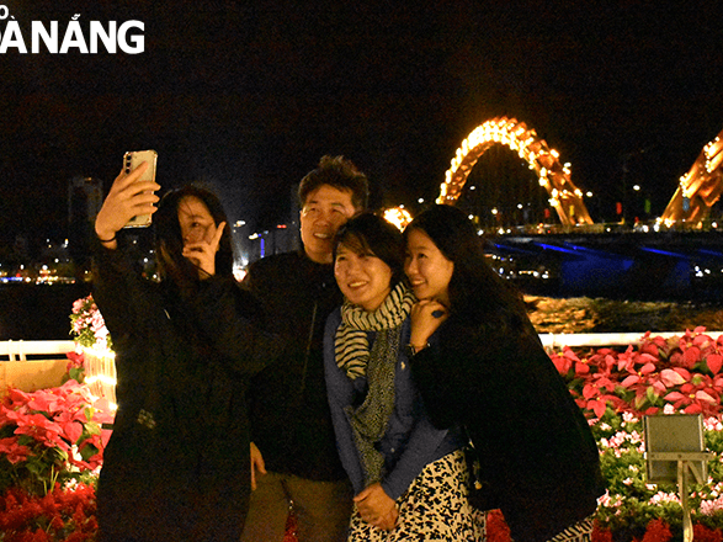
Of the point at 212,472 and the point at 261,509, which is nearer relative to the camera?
the point at 212,472

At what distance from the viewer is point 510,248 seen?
146 ft

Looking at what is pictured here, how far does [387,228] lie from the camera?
8.65 feet

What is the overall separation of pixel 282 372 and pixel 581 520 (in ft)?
3.79

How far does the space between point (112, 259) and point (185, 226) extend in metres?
0.34

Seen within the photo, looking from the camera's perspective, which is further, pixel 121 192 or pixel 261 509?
pixel 261 509

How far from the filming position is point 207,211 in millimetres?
2532

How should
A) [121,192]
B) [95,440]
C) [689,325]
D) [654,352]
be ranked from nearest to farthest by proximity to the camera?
[121,192]
[95,440]
[654,352]
[689,325]

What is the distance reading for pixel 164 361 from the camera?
2.31 m

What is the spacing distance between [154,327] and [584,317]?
28.7 metres

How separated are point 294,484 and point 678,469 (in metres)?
1.43

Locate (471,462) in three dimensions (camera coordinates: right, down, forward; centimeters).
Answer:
(38, 66, 255)

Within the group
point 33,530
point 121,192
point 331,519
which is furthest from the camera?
point 33,530

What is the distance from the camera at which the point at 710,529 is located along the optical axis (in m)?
3.79

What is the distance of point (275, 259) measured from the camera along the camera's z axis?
3063mm

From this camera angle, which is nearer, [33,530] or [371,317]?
[371,317]

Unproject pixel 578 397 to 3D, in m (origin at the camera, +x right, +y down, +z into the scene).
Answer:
(1.56, 0.91, 5.31)

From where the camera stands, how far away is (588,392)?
523 cm

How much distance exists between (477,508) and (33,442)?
2.81 m

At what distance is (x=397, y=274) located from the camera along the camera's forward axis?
2627 mm

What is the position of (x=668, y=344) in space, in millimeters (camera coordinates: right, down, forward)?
(2428, 580, 5837)

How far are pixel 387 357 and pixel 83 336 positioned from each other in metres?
3.96

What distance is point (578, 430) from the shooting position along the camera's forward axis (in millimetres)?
2456
